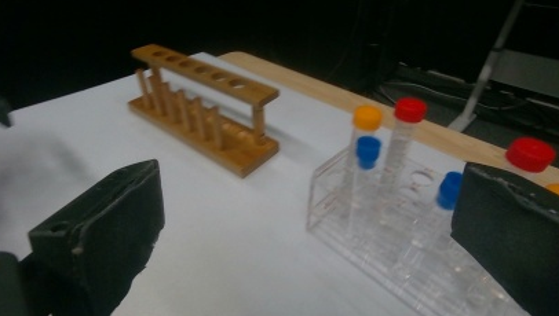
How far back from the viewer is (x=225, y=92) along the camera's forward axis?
1.088 feet

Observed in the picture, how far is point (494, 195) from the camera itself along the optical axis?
0.248 ft

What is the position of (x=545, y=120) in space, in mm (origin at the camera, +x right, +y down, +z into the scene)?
(1422, -202, 1602)

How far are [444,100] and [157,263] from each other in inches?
75.37

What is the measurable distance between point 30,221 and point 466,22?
224.2cm

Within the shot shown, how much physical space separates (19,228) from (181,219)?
0.15m

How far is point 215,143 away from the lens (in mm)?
350

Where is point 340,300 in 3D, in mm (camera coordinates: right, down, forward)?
(48, 111, 234)

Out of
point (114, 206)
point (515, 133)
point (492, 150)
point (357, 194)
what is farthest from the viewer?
point (515, 133)

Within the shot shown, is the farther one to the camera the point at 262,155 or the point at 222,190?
the point at 262,155

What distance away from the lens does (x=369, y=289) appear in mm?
241

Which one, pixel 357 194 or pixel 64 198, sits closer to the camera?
pixel 357 194

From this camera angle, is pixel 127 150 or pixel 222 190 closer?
pixel 222 190

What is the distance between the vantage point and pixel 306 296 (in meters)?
0.24

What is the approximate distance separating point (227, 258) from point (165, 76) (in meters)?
0.41

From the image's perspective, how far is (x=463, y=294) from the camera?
21.3 centimetres

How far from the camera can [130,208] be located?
0.07 metres

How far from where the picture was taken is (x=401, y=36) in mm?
1802

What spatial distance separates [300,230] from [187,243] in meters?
0.10

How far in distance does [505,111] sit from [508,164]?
6.100 feet

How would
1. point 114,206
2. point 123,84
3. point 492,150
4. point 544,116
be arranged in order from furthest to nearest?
1. point 544,116
2. point 123,84
3. point 492,150
4. point 114,206

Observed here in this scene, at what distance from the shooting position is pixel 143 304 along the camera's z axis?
22.8 centimetres

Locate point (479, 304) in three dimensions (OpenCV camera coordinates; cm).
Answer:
(13.7, 10.1, 20.7)
